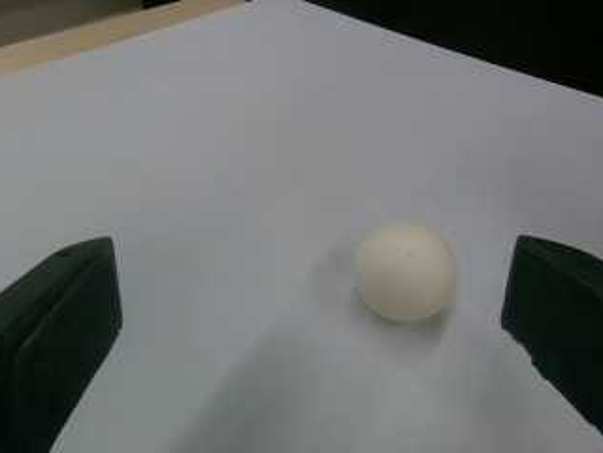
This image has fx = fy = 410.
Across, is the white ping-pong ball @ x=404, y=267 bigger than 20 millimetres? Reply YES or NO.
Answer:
YES
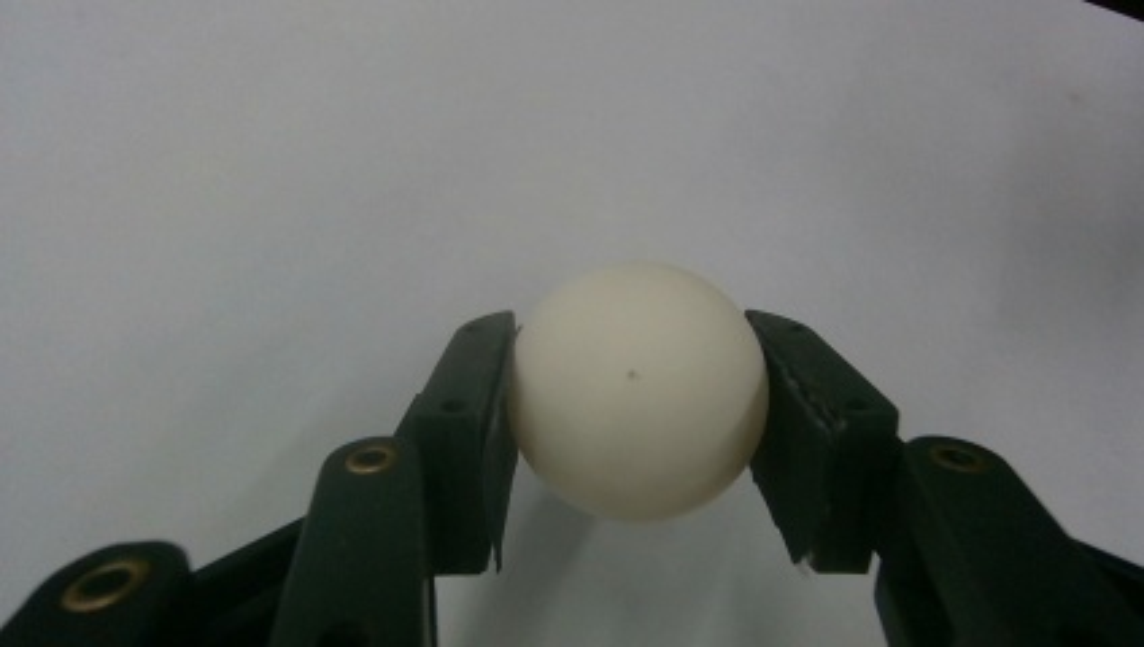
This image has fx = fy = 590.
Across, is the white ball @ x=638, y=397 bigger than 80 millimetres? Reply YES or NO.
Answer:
NO
